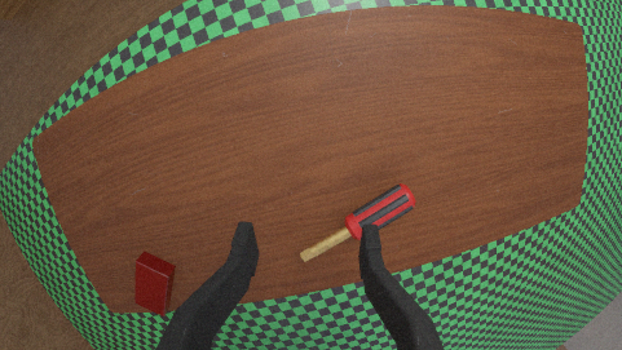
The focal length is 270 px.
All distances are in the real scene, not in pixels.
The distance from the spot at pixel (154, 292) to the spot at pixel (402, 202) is 246 mm.
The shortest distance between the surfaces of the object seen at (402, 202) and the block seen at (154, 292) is 126 mm.
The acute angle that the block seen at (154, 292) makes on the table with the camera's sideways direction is 65°.
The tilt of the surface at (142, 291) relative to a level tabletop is 1°.
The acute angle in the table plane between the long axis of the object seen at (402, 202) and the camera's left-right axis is 33°.
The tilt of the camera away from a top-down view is 17°.
